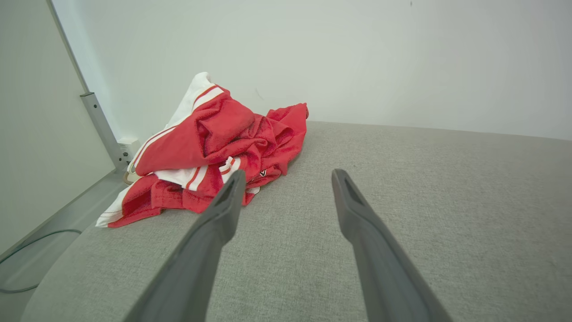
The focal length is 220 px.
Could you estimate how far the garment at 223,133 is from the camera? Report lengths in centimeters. 24.0 centimeters
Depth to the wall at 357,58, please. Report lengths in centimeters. 53.1 centimeters
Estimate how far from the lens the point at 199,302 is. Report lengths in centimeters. 6.2 centimeters
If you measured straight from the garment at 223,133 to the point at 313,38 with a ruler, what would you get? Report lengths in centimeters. 43.3 centimeters
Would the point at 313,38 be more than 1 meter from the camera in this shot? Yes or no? no
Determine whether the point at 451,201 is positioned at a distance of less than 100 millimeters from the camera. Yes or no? no
